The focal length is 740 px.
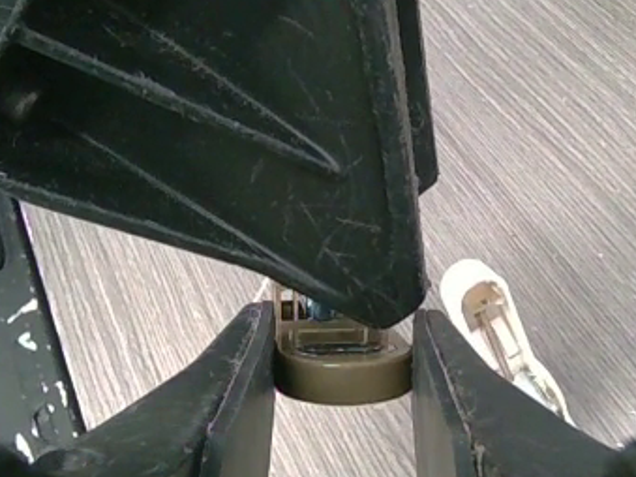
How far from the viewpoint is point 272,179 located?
11.1 centimetres

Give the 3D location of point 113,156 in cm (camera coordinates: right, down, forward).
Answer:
(-3.0, -1.2, 11.0)

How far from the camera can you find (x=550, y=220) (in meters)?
0.35

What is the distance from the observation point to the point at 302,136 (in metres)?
0.10

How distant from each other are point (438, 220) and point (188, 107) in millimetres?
284

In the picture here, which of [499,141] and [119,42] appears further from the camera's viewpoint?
[499,141]

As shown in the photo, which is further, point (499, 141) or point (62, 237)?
point (62, 237)

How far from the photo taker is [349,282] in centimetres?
12.3

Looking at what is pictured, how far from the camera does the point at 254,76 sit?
0.10 m

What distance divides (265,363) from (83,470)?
0.173 feet

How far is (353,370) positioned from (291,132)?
0.155 ft

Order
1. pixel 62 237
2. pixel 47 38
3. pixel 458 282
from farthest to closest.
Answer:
pixel 62 237, pixel 458 282, pixel 47 38

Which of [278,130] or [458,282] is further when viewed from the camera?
[458,282]

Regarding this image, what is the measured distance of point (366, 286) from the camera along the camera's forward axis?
0.12 m

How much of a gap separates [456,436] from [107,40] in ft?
0.21

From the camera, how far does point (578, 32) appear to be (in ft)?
1.35

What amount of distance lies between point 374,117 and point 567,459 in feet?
0.17

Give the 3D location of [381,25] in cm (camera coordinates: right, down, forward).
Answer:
(0.8, -2.7, 9.3)

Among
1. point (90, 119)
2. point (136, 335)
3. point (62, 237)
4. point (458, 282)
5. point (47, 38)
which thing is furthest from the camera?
point (62, 237)

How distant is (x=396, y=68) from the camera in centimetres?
10.0

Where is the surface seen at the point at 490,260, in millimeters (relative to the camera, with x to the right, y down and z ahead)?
(83, 10, 351)

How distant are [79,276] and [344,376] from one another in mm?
301

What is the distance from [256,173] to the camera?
4.36 inches
